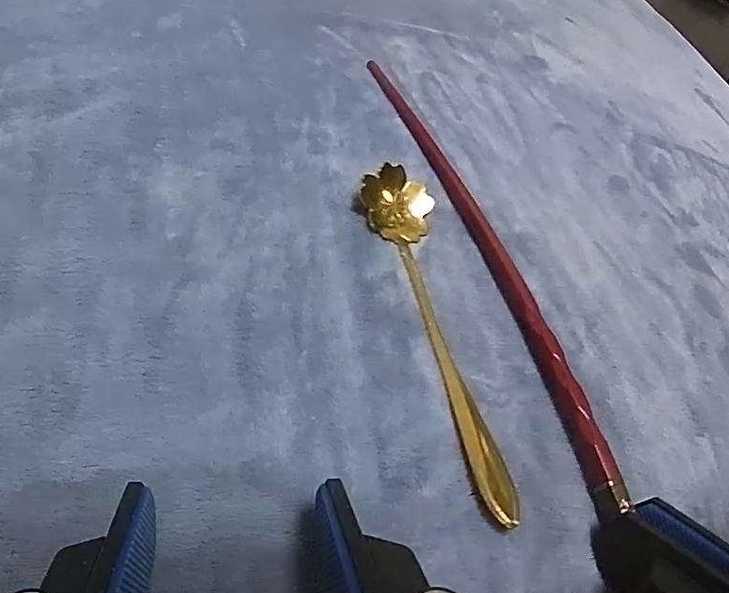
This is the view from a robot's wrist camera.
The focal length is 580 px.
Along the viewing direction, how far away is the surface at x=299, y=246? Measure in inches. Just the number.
7.0
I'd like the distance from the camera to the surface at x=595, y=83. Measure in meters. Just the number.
0.318
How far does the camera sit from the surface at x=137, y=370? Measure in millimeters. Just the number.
139
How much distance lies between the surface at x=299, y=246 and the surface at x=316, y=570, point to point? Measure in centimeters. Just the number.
9.6
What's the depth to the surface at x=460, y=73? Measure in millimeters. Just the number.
273
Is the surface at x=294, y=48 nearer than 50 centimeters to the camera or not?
yes
